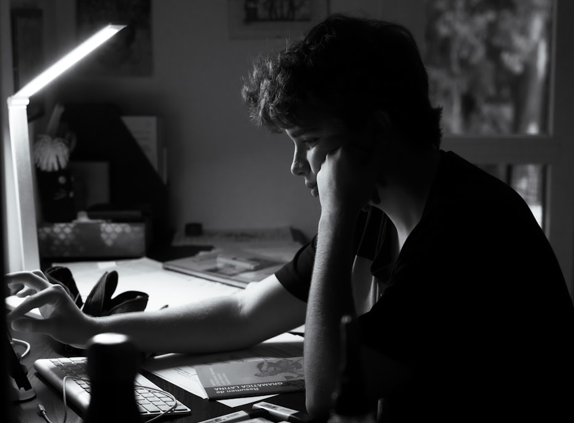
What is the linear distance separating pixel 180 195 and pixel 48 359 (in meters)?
1.34

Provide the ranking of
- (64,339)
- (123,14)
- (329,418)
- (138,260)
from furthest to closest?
1. (123,14)
2. (138,260)
3. (64,339)
4. (329,418)

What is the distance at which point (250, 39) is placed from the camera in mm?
2464

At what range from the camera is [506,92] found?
9086 millimetres

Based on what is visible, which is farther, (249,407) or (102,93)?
(102,93)

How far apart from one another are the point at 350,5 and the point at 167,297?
132 cm

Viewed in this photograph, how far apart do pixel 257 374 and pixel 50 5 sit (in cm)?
166

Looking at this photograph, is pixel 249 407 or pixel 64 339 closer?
pixel 249 407

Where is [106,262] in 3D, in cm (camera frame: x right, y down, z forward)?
(-51, 15, 204)

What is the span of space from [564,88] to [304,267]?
155 cm

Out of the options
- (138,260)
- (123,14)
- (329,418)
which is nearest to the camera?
(329,418)

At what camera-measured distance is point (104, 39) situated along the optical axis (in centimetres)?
145

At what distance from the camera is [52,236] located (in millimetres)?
2058

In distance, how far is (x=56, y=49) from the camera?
2.41 meters

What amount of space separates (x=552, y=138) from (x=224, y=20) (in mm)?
1228

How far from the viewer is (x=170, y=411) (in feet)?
3.35

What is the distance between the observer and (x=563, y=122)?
99.3 inches

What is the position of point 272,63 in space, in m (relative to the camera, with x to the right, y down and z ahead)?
(-0.03, -0.26, 1.26)

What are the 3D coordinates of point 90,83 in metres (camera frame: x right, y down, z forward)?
(-0.67, -0.44, 2.44)

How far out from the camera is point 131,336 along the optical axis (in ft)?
4.18

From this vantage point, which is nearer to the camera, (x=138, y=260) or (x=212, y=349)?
(x=212, y=349)

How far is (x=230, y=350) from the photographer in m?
1.35

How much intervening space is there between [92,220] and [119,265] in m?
0.21
